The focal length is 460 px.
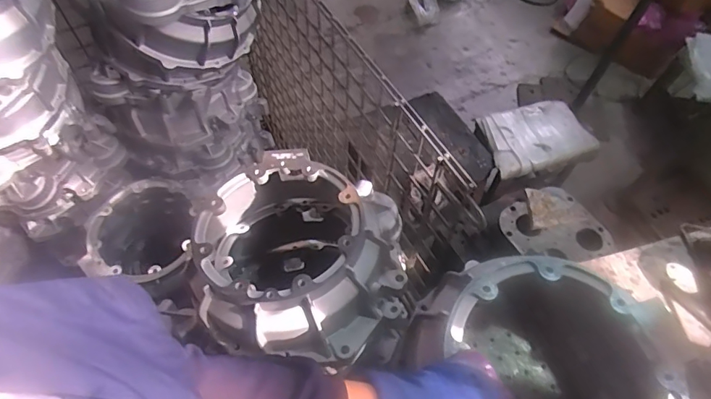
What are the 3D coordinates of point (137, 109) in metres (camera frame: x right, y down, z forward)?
(-0.509, -0.211, 1.066)

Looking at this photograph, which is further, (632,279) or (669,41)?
(669,41)

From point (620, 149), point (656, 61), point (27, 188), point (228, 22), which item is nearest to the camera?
point (228, 22)

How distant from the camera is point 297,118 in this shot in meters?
1.208

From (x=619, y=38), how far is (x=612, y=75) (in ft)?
1.256

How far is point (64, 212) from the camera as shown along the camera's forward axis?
116.4cm

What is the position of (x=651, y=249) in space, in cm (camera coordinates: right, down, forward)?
(45.9, 7.8, 70.7)

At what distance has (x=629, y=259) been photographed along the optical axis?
695 mm

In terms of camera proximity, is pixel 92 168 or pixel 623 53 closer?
pixel 92 168

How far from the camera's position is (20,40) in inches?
29.68

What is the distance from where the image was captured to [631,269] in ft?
2.260

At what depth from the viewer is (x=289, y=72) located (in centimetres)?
107.4

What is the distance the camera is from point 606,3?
202.1 cm

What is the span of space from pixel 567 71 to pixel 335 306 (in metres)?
1.907

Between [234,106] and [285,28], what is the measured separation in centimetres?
30.3

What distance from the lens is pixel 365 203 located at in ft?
2.325

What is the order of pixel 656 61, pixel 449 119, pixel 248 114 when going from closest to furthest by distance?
pixel 248 114 → pixel 449 119 → pixel 656 61

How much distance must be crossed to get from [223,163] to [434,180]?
0.762 metres

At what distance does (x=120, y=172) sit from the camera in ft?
3.931

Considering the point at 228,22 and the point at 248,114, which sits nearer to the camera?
the point at 228,22

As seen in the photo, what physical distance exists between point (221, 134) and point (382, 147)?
599mm

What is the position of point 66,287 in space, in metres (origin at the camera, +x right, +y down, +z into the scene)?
(-0.198, 0.060, 0.313)

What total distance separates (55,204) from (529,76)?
6.070 ft
